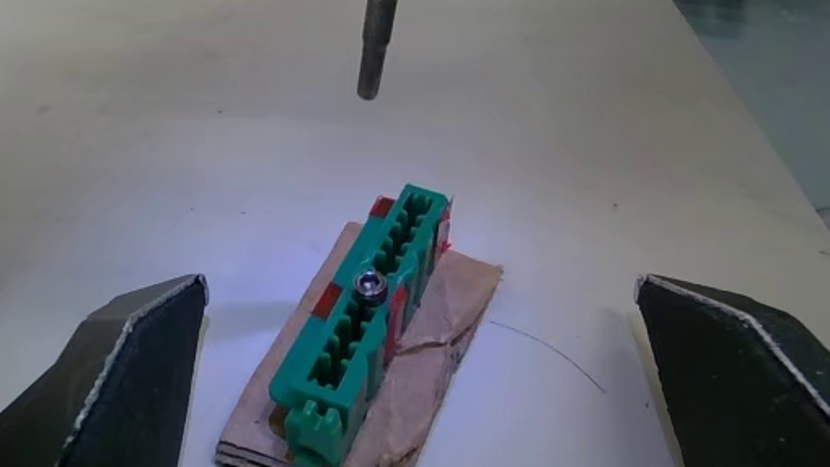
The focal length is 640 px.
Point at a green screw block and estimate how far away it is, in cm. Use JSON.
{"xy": [331, 371], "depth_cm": 9.0}
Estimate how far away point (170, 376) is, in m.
0.09
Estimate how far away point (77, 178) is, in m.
0.13
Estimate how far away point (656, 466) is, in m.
0.09
